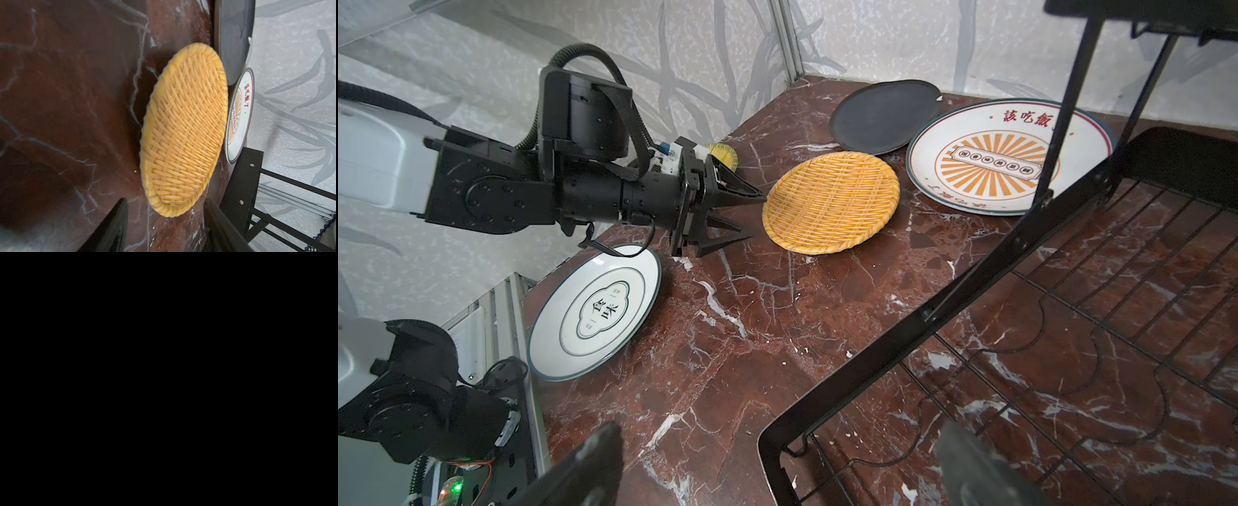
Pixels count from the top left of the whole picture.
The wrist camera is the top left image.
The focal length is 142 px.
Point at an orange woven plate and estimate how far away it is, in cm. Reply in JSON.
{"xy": [182, 130], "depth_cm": 16.5}
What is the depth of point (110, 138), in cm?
10.4
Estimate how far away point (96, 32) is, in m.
0.085
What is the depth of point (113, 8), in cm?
9.0
